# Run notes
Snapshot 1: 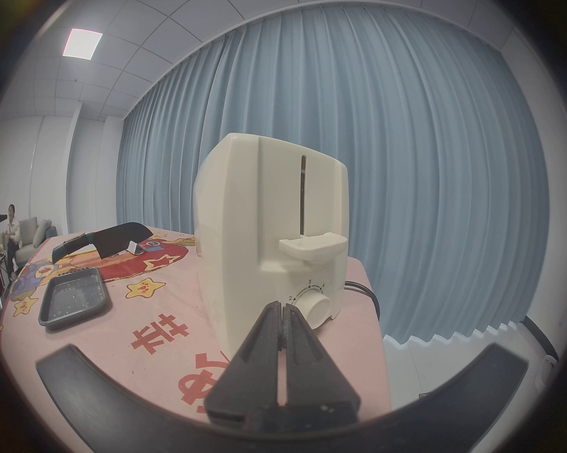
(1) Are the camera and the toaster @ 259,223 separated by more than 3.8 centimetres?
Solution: yes
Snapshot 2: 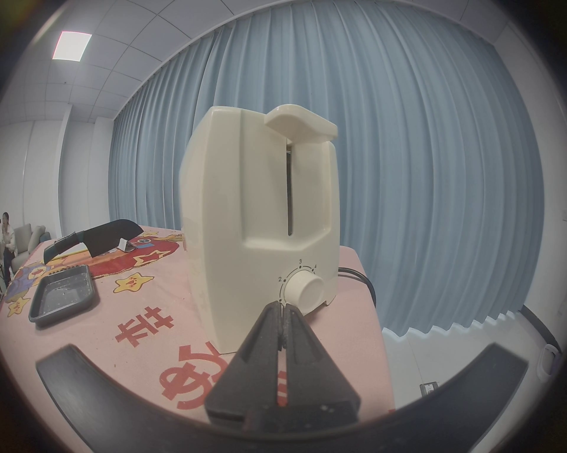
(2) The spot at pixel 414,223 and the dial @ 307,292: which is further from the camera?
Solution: the spot at pixel 414,223
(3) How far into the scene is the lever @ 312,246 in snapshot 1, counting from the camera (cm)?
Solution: 8.8 centimetres
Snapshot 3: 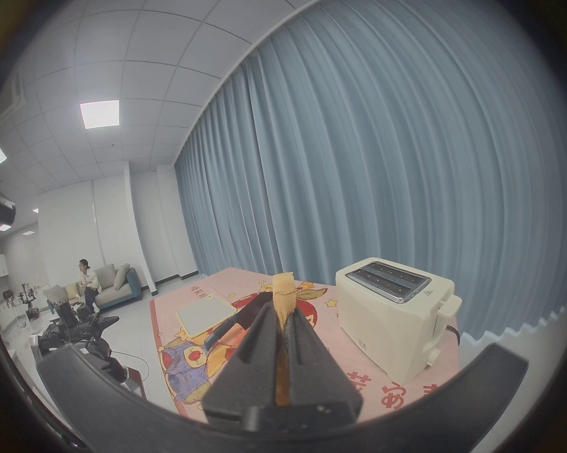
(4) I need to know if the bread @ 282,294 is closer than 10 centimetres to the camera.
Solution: yes
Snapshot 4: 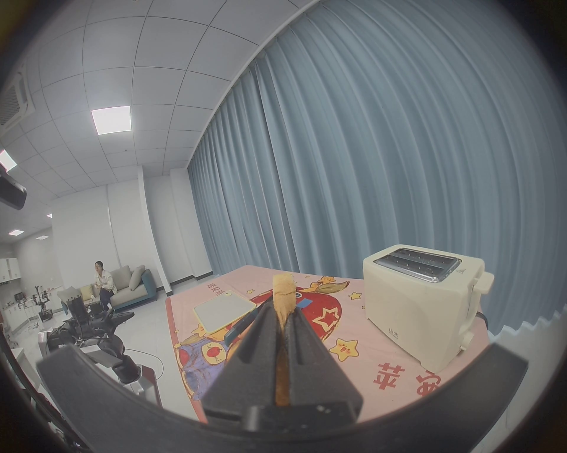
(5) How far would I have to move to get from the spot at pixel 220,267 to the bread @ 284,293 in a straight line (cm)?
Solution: 337.3 centimetres
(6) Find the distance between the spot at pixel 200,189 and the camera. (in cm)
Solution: 294.5 centimetres
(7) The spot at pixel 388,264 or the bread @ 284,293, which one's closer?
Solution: the bread @ 284,293
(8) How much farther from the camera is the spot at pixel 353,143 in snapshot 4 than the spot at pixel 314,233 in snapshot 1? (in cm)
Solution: 71.6 centimetres
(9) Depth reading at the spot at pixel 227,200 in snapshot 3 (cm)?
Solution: 182.1 centimetres
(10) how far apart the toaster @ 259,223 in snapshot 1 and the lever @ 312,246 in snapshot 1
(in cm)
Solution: 3.3 centimetres
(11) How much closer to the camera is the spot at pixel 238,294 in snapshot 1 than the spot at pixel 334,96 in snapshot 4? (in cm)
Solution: 72.3 centimetres
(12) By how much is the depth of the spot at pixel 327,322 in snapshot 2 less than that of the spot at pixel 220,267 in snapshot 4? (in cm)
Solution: 294.4 centimetres
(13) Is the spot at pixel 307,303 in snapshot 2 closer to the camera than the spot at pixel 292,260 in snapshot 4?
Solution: yes
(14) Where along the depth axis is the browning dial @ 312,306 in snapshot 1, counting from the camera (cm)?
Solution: 9.8 centimetres
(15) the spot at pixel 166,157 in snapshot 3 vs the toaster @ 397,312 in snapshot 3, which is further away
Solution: the spot at pixel 166,157 in snapshot 3
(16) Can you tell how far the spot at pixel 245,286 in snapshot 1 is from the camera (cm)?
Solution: 8.5 centimetres
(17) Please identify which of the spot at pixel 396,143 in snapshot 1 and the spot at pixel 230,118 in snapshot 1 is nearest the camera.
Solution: the spot at pixel 396,143 in snapshot 1
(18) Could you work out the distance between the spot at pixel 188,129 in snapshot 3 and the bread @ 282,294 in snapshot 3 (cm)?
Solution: 323.4 centimetres
